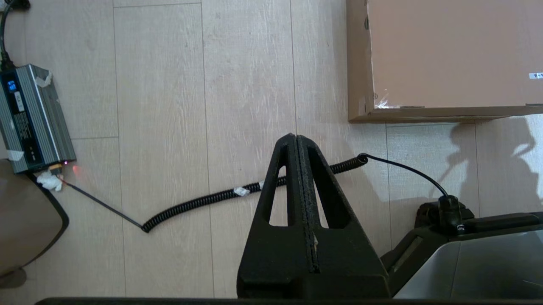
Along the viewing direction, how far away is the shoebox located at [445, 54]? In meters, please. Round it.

0.47 meters

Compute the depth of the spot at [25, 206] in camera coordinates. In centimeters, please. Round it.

55 centimeters

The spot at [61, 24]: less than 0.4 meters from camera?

Nope

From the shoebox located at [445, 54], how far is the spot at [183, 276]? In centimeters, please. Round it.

69 centimeters

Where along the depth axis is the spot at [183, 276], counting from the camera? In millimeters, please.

628 millimeters

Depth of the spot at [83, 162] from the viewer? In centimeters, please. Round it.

63 centimeters

